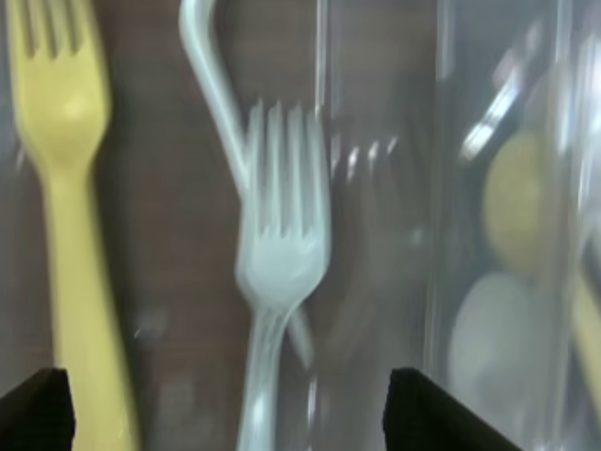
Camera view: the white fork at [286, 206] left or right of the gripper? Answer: Right
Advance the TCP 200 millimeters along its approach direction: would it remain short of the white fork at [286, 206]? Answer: No
